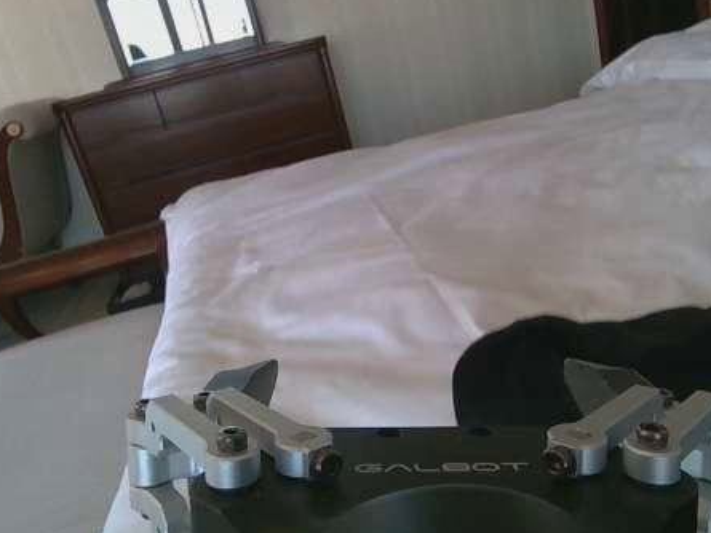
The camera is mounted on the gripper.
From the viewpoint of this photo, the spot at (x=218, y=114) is 266.0 centimetres away.
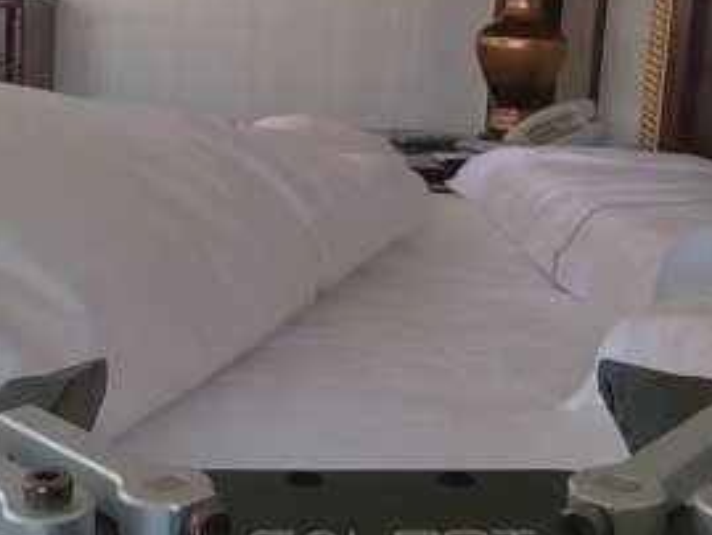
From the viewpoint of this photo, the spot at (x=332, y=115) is 365.4 centimetres away.
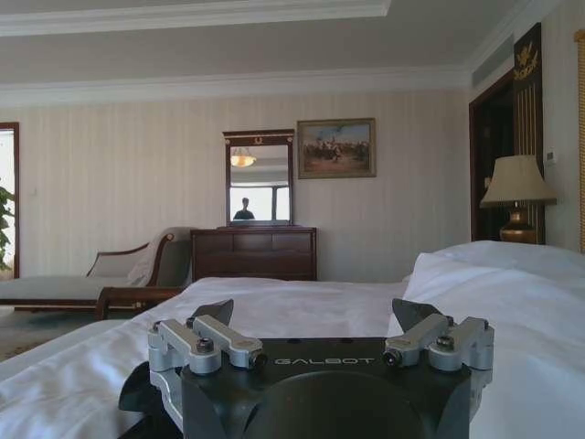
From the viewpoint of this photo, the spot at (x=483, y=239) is 339.9 centimetres away.
